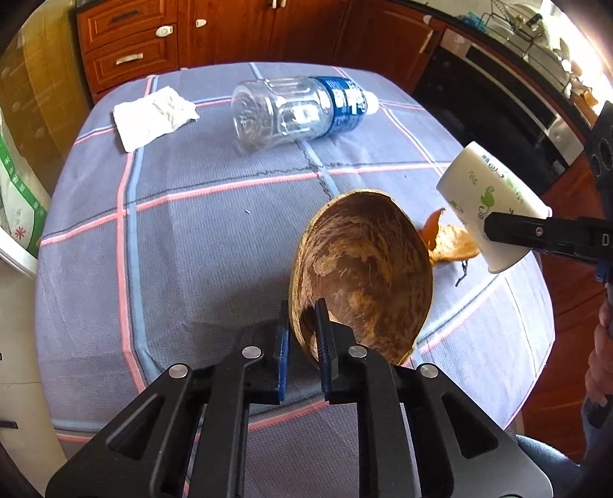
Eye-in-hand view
viewer distance to the surface at <457, 326> = 15.2 centimeters
farther object (the surface at <236, 372> | the surface at <243, 328>) = the surface at <243, 328>
measured depth of the surface at <184, 85> = 24.7 centimeters
farther item, the surface at <148, 411> vs the surface at <169, 279> = the surface at <169, 279>
range to the surface at <161, 318> = 11.9 centimeters
spatial distance the surface at <457, 326> to the surface at <161, 318> = 21.4 centimeters
